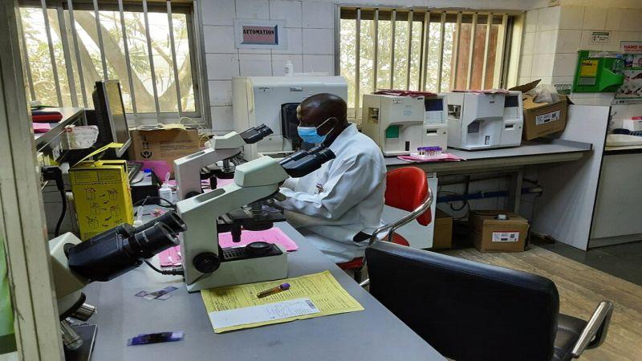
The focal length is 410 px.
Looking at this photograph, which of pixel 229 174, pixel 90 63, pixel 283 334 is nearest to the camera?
pixel 283 334

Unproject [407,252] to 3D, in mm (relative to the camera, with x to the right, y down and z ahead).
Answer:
(227, 189, 1080)

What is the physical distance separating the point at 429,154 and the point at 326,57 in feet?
3.59

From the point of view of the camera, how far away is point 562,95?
3.30 m

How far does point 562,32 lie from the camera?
3.39 metres

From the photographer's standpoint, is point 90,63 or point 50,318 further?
point 90,63

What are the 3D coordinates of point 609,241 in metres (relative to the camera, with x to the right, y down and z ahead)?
(2.34, 0.50, 3.33)

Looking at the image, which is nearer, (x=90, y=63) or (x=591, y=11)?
(x=90, y=63)

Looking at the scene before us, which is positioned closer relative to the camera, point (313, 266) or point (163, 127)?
point (313, 266)

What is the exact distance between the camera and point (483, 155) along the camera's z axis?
2957mm

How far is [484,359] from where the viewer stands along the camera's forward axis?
1.08 metres

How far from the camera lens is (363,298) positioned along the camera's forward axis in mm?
1054

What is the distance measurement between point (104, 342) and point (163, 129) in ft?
5.70

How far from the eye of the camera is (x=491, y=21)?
3535mm

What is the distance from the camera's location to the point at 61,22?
2605 mm

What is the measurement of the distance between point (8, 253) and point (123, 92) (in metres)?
2.73

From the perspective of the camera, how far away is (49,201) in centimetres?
152

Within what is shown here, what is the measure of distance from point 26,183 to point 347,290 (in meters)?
0.83

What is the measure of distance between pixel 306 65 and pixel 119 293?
7.92 ft

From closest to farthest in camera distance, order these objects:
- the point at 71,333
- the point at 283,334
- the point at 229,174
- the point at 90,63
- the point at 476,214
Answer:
the point at 71,333 < the point at 283,334 < the point at 229,174 < the point at 90,63 < the point at 476,214

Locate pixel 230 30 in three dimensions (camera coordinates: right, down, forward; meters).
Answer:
(-0.64, -1.06, 2.92)

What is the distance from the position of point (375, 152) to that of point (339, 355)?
1061 mm

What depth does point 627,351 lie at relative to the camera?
199 centimetres
